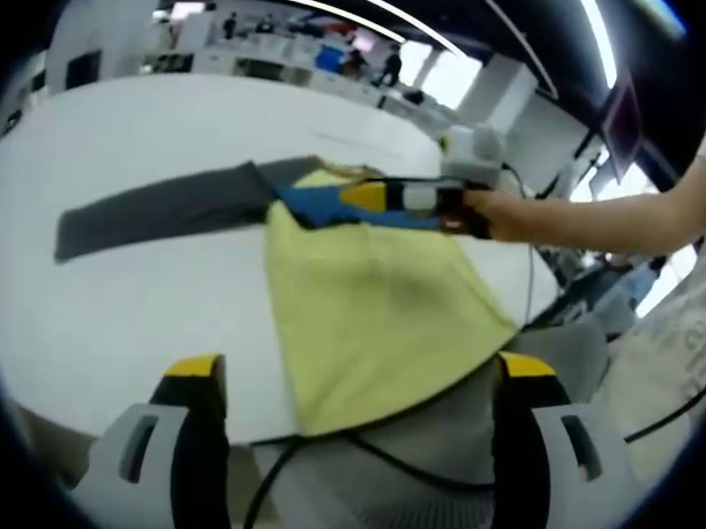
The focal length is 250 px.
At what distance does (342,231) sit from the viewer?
33.4 cm

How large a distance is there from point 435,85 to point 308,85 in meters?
4.907

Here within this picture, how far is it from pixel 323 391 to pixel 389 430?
7.5cm

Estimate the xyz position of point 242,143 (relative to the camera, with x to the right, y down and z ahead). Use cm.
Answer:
(-21.1, -22.7, 39.1)

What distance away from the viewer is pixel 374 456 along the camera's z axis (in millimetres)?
163

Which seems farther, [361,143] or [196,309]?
[361,143]

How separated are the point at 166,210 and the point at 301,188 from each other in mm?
203

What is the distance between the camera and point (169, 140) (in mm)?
314

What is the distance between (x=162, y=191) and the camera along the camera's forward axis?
0.243 m

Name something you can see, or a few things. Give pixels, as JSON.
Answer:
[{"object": "white table", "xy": [117, 296]}]

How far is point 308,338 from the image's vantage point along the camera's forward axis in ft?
0.707

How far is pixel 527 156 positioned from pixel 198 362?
558.6 cm

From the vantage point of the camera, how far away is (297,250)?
277 mm

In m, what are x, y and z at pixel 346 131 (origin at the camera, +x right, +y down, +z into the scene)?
(-0.020, -0.387, 0.643)

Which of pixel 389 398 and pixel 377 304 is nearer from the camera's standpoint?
pixel 389 398

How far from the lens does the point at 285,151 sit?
1.402 feet

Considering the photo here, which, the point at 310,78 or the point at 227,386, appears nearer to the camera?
the point at 227,386

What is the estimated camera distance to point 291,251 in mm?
271
